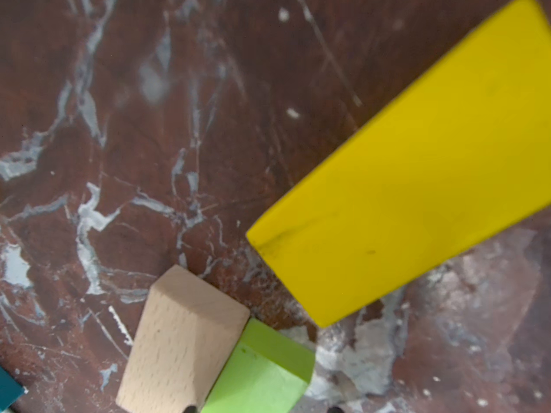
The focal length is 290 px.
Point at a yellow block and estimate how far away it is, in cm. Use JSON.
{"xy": [492, 138], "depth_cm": 5.0}
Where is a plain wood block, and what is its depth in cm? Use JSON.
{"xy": [193, 321], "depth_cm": 8.5}
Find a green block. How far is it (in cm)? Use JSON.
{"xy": [260, 388], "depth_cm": 9.0}
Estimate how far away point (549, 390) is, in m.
0.080
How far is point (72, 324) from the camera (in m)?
0.124
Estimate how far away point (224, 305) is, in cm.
9.1
